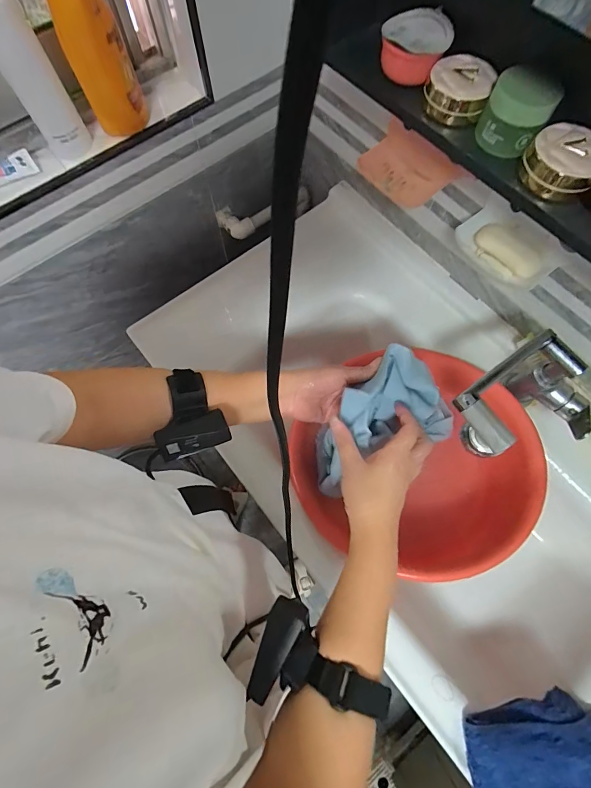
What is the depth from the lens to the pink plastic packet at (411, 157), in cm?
57.9
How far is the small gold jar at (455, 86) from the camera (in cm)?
42.3
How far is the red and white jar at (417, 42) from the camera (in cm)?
43.3
